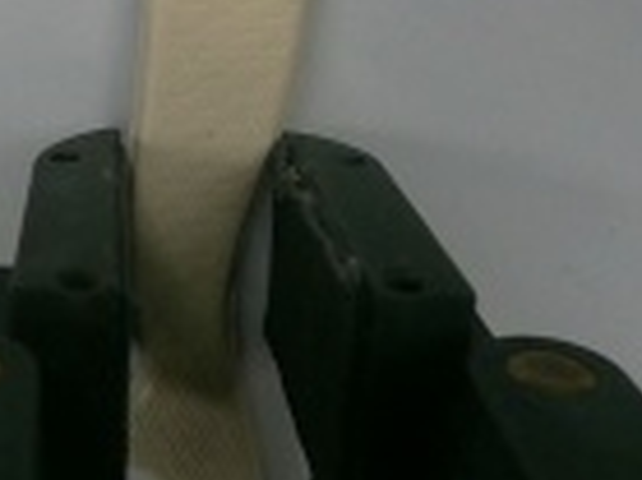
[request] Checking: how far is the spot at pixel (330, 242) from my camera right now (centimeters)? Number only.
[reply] 7.6
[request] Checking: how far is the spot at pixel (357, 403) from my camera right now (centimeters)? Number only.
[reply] 7.3
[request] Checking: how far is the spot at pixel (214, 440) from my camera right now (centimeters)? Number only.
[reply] 9.6
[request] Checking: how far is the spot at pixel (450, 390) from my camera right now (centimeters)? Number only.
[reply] 7.3
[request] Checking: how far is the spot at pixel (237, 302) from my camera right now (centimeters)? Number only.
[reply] 9.4
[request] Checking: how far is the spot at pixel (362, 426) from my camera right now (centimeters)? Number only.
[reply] 7.3
